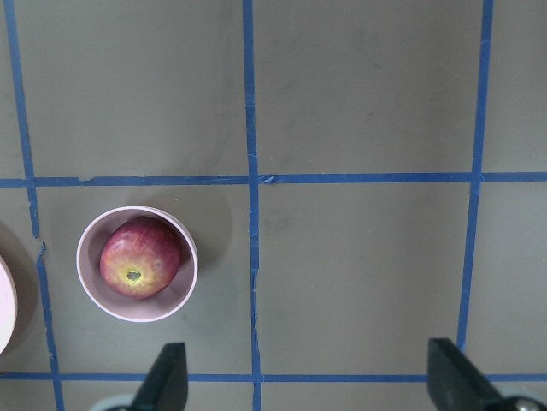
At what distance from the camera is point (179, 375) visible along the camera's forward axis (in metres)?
0.136

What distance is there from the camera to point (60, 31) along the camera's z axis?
0.397 meters

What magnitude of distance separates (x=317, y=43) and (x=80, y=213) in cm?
30.9

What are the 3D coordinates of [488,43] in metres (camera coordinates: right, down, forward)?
(0.210, -0.161, 0.388)

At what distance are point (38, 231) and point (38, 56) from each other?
186mm

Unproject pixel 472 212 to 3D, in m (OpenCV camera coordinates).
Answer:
(0.210, 0.006, 0.422)

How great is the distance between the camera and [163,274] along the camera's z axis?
38.0cm

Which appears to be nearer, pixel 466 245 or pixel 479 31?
pixel 479 31

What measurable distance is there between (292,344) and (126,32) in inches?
14.90

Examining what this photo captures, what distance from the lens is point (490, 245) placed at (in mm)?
428

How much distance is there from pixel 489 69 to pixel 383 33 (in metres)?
0.112

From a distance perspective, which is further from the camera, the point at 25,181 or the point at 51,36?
the point at 25,181

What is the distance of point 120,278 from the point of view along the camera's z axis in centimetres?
37.7

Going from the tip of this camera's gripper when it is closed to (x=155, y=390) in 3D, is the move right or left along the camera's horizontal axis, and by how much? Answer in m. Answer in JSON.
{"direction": "left", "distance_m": 0.046}

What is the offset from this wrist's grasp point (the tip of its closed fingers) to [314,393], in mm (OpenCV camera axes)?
(35, 163, 309)

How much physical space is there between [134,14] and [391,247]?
357mm

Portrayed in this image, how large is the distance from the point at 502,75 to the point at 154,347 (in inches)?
18.77

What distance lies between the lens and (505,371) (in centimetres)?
45.8

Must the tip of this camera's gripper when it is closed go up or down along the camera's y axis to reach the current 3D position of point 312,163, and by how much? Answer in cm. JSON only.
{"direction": "up", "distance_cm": 10.3}

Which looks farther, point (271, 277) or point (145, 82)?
point (271, 277)

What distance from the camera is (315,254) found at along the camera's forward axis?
43.5cm

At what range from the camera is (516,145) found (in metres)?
0.407

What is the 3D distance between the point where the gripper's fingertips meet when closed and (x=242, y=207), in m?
0.278

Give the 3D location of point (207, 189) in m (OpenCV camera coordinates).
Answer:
(-0.072, -0.019, 0.425)

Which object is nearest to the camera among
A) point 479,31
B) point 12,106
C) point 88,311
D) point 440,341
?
point 440,341

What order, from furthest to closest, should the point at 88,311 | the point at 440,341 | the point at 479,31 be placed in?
the point at 88,311
the point at 479,31
the point at 440,341

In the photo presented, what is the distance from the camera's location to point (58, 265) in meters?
0.447
